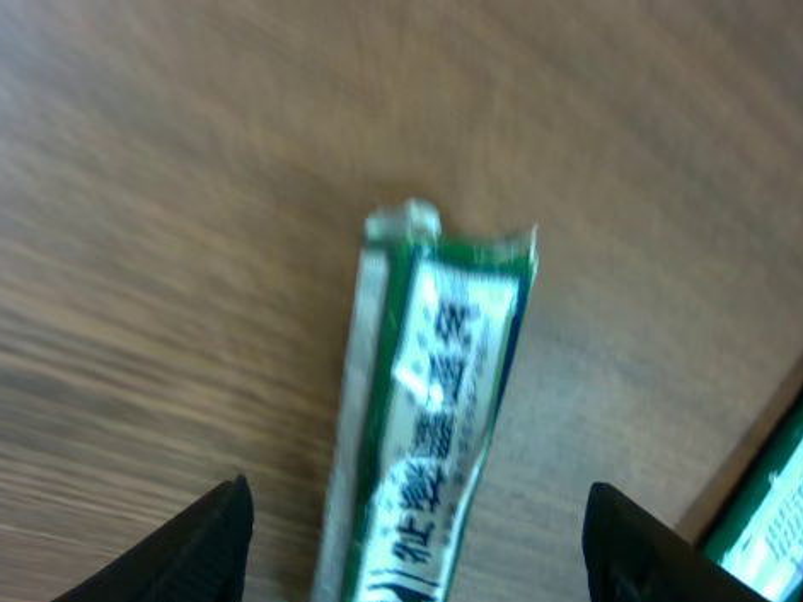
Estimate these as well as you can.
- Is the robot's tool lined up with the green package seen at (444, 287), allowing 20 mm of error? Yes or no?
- No.
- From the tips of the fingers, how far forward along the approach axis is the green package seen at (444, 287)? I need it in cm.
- Around 2.1 cm forward.
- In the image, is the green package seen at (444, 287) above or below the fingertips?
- In the image, the green package seen at (444, 287) is above the fingertips.
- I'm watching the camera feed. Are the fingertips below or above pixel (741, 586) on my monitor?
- In the photo, the fingertips are above pixel (741, 586).
